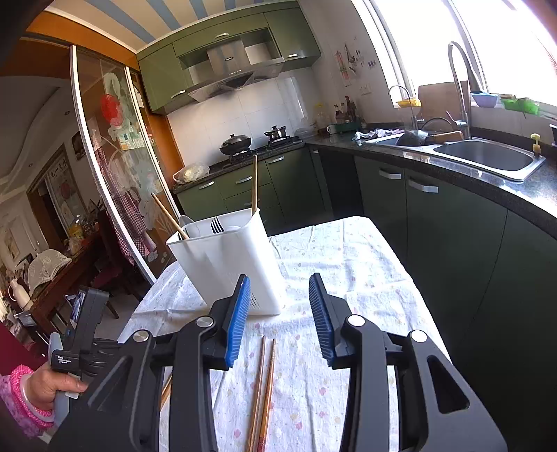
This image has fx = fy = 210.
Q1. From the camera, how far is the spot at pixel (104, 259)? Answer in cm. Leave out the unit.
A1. 168.6

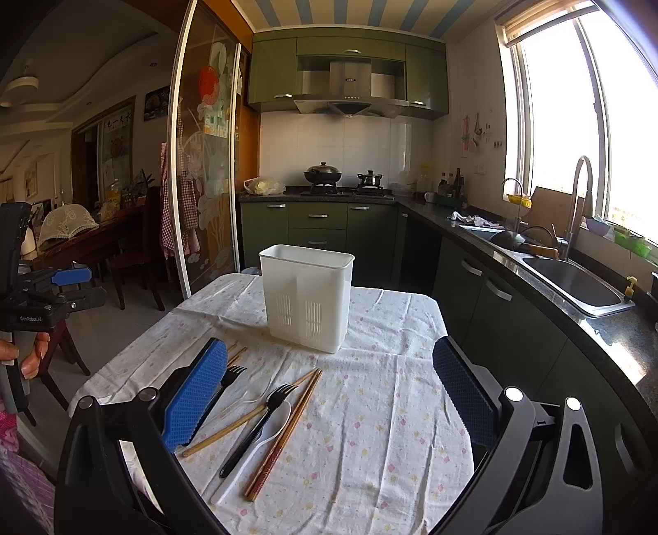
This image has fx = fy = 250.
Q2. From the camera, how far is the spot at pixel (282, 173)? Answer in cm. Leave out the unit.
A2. 233.4

